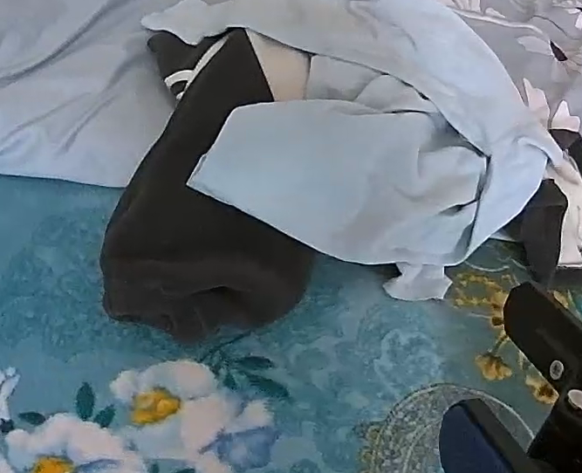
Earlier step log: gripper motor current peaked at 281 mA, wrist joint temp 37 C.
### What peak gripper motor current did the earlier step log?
The gripper motor current peaked at 281 mA.

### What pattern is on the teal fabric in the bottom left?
It has large white flowers with yellow centers and dark green leaves.

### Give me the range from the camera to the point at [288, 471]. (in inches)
12.1

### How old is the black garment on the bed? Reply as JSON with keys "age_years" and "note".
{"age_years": null, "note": "can't tell from the photo"}

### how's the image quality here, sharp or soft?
A bit soft, but usable

